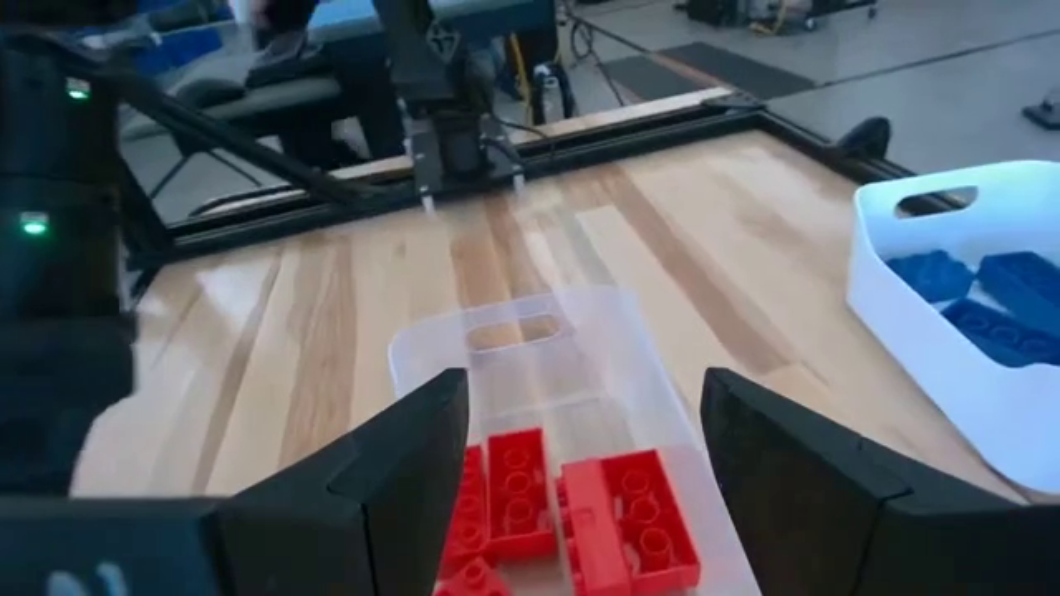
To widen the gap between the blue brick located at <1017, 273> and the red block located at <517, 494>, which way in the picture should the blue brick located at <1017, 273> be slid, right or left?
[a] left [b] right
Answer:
b
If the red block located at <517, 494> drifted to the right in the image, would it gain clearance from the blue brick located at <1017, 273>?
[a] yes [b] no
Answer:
b
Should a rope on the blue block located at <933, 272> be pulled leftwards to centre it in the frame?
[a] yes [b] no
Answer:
a
